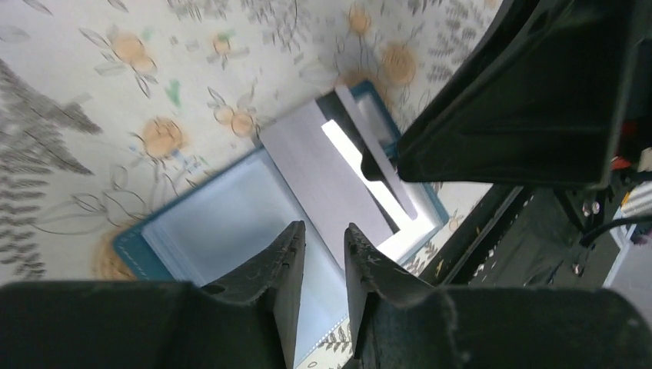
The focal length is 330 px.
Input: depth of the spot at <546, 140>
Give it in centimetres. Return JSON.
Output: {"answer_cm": 13.5}
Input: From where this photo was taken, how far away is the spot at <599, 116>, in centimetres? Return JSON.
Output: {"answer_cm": 11.9}
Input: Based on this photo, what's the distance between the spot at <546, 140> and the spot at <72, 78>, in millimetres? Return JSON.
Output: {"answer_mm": 202}
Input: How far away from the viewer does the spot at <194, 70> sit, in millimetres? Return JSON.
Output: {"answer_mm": 164}
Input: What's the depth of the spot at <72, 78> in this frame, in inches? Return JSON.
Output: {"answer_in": 5.6}
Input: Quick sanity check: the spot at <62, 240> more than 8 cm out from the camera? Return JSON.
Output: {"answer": true}
